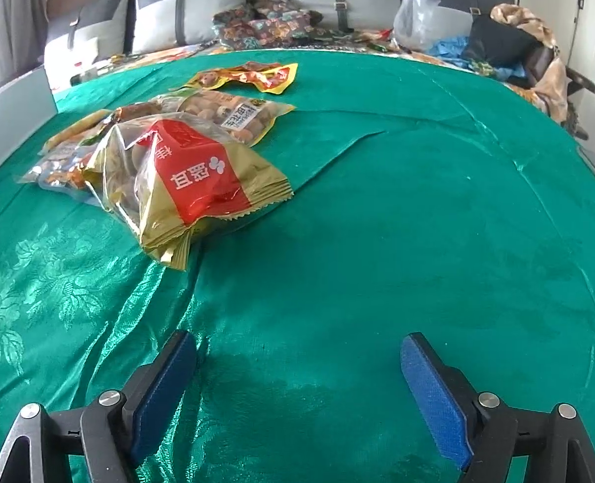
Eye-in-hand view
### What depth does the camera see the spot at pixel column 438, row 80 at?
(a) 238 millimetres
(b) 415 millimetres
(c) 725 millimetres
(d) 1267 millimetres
b

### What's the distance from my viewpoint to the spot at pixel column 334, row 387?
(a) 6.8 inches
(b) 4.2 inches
b

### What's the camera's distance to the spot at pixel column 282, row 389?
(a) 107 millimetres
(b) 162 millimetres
a

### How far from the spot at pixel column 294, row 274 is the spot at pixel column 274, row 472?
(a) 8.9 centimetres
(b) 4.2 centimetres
a

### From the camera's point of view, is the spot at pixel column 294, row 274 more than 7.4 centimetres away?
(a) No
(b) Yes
b

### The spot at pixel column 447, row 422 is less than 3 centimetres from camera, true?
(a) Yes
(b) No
b

